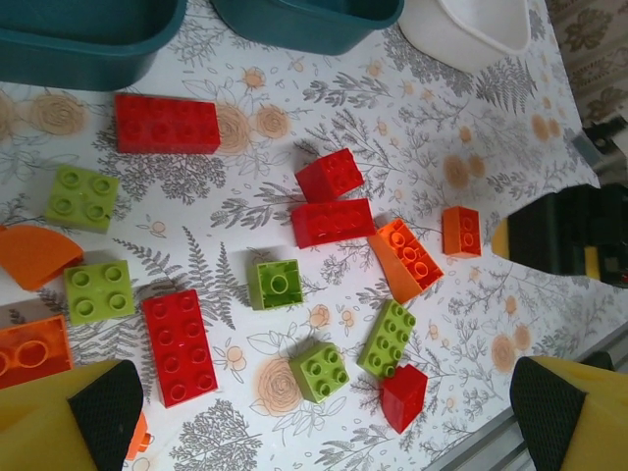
The longest measurement of the green brick @ (383, 352) is around 2.5 in.
